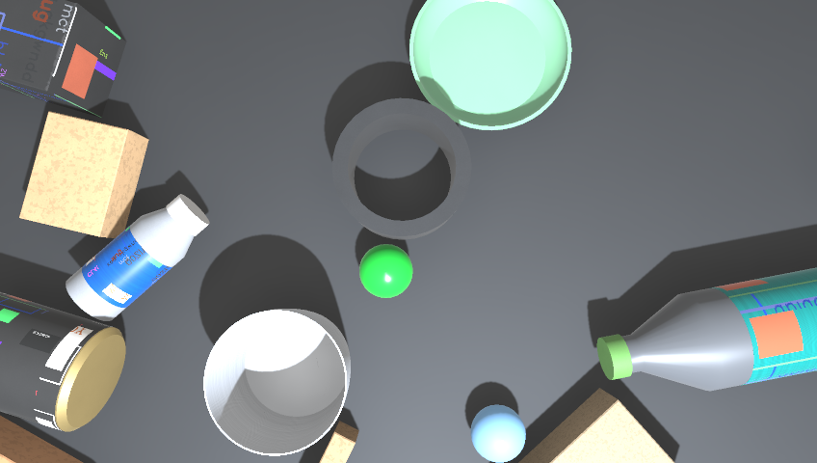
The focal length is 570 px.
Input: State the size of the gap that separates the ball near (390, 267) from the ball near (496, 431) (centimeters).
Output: 10.4 centimeters.
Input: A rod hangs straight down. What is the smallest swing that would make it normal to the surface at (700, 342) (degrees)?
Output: 28°.
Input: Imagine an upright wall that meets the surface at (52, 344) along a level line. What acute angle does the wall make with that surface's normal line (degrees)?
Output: 38°.
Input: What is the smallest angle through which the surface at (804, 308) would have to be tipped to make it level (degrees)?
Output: 25°.
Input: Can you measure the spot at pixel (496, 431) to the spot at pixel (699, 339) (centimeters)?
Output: 15.0 centimeters.
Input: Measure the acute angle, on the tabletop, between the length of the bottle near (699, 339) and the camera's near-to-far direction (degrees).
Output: 79°.
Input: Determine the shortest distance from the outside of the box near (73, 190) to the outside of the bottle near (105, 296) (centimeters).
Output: 0.5 centimeters.
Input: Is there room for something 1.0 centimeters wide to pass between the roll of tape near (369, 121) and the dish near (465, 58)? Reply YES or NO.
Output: NO.
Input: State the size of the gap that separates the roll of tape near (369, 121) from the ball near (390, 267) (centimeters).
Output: 0.5 centimeters.
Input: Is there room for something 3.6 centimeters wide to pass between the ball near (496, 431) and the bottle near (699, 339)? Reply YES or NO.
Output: YES.
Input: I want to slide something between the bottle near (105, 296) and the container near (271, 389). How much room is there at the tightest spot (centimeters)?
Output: 7.2 centimeters.
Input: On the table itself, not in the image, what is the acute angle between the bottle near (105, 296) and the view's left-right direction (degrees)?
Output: 42°.
